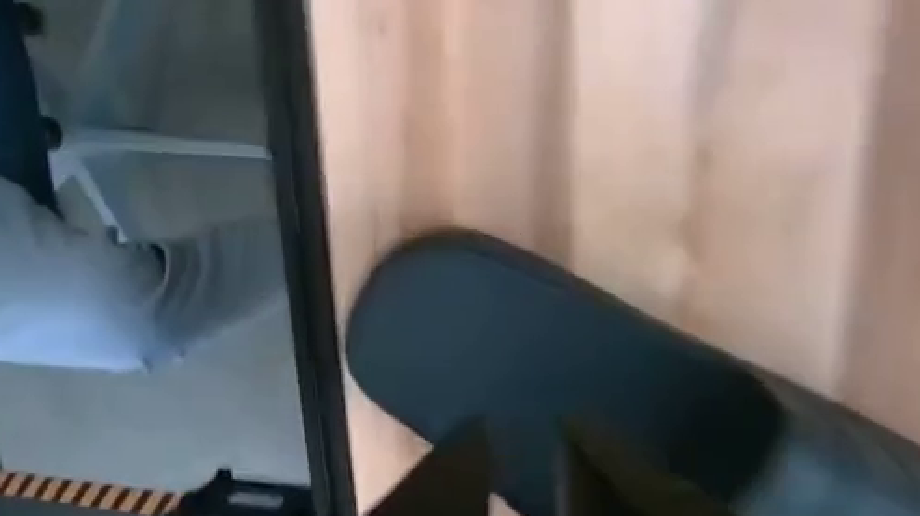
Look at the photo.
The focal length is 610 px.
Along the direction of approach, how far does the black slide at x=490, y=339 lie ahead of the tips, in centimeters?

9.5

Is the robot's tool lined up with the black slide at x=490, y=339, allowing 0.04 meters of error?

Yes.

